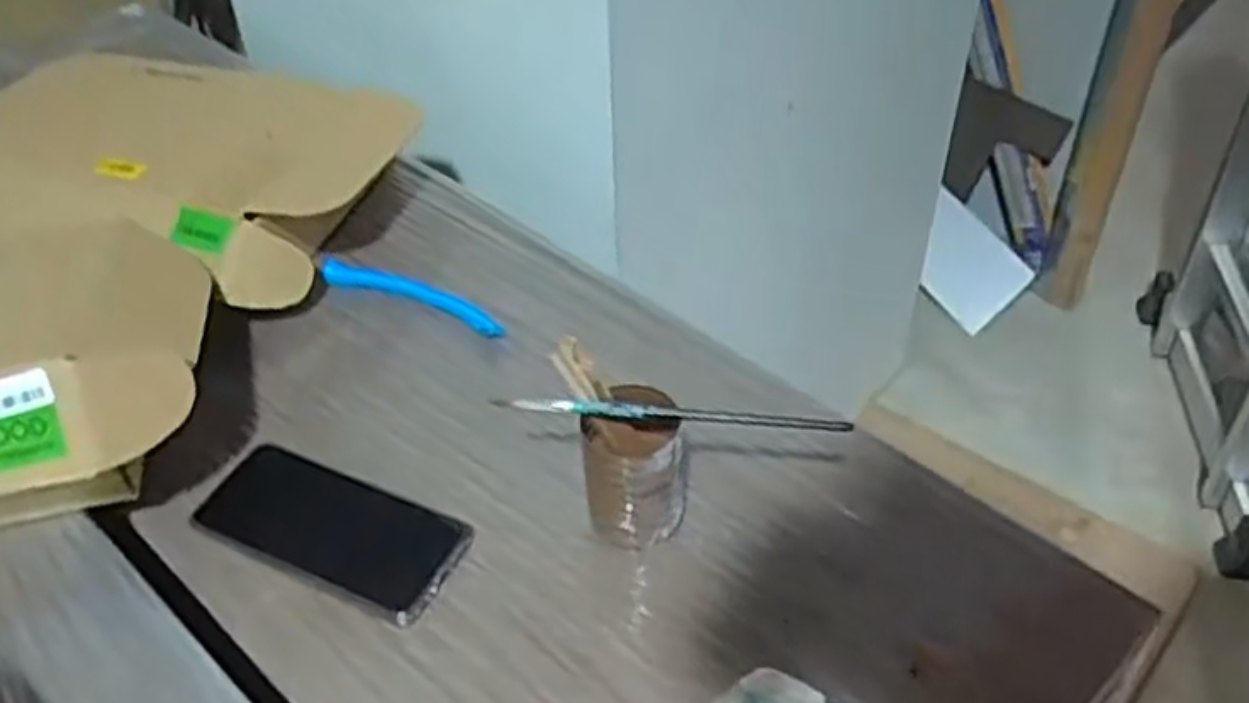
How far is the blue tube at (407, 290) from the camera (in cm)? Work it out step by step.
Opposite edges: (320, 265), (502, 325)
Physical size across the view ~ 15.1 cm
Size in the image = sqrt((502 - 320)**2 + (325 - 265)**2) = 192 px
Focal length ~ 1080 px
Depth = focal length * physical size / size in the image = 1080 * 15.1 / 192 = 84.9 cm
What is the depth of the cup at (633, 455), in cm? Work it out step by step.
Opposite edges: (626, 383), (645, 547)
Physical size across the view ~ 10.1 cm
Size in the image = sqrt((645 - 626)**2 + (547 - 383)**2) = 165 px
Depth = focal length * physical size / size in the image = 1080 * 10.1 / 165 = 66.1 cm
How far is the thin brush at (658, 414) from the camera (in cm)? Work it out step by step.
Opposite edges: (490, 402), (855, 427)
Physical size across the view ~ 21.4 cm
Size in the image = sqrt((855 - 490)**2 + (427 - 402)**2) = 366 px
Depth = focal length * physical size / size in the image = 1080 * 21.4 / 366 = 63.1 cm
